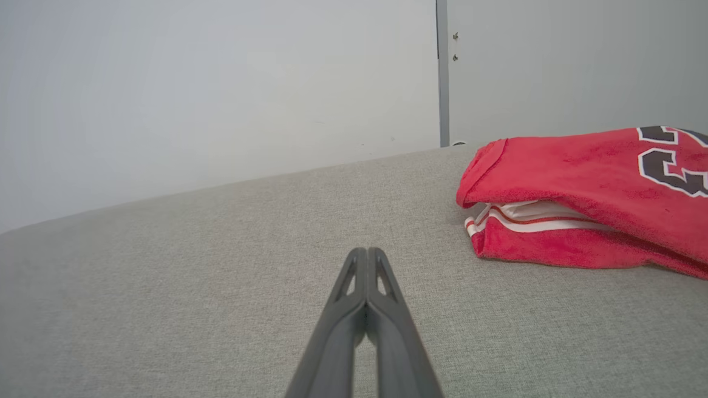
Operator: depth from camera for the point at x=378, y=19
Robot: roughly 20.5 in
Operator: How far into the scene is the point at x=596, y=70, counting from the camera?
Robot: roughly 23.9 in
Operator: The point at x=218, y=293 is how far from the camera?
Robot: roughly 10.1 in
